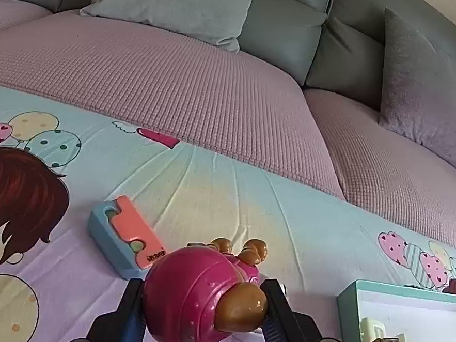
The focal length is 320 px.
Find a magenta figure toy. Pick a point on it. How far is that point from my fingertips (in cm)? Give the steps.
Where the fingertips would meet: pixel (199, 289), depth: about 13.1 cm
Magenta figure toy: pixel (203, 293), depth: about 9.7 cm
Forward = object depth - fingertip depth = 9.7 - 13.1 = -3.4 cm
Right of the fingertips: about 0.1 cm
Down from the fingertips: about -0.8 cm
Straight-line distance = sqrt(forward^2 + right^2 + down^2) = sqrt((-3.4)^2 + 0.1^2 + (-0.8)^2) = 3.5 cm
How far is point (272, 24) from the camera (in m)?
0.77
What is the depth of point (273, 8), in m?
0.77
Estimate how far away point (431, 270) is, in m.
0.35
